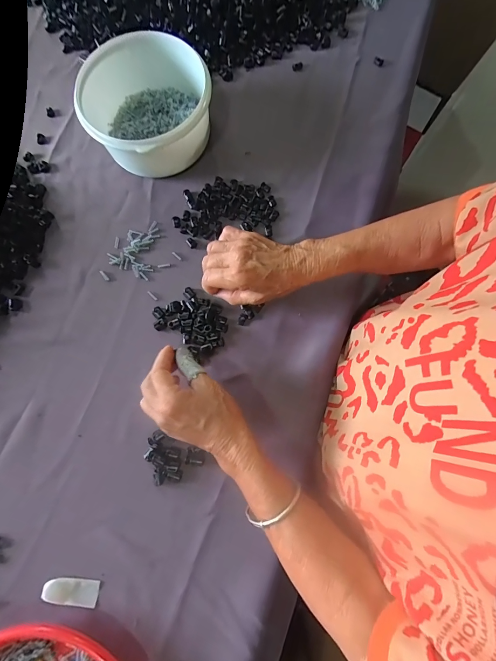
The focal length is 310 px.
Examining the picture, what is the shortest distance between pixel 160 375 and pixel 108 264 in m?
0.192

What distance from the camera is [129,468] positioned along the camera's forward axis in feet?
1.176

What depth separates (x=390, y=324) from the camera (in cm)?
27.7

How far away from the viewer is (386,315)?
0.291 metres

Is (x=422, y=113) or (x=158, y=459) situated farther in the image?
(x=422, y=113)

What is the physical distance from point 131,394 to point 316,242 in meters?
0.281

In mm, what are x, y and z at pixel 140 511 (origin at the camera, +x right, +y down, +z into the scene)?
(-120, 202, 350)

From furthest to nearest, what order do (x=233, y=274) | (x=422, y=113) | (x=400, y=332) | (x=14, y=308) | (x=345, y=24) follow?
1. (x=422, y=113)
2. (x=345, y=24)
3. (x=14, y=308)
4. (x=233, y=274)
5. (x=400, y=332)

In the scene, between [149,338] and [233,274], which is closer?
[233,274]

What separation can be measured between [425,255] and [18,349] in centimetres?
48.8

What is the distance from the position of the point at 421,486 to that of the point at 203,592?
281mm

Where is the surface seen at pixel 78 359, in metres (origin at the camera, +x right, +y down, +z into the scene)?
(-0.211, 0.037, 0.389)

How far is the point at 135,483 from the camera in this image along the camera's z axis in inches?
13.98

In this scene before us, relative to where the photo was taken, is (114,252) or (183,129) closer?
(183,129)

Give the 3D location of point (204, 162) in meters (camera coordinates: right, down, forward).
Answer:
(-0.059, -0.230, 0.430)

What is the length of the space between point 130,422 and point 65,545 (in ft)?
0.469

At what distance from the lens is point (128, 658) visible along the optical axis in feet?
1.053

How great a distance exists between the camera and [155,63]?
41.4 cm

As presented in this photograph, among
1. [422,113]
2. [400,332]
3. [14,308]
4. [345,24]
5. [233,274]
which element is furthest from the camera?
[422,113]

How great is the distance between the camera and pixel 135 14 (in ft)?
1.435

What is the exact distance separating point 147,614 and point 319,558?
219 mm

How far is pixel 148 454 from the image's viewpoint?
35.8 centimetres

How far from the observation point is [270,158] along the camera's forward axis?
43.4 cm
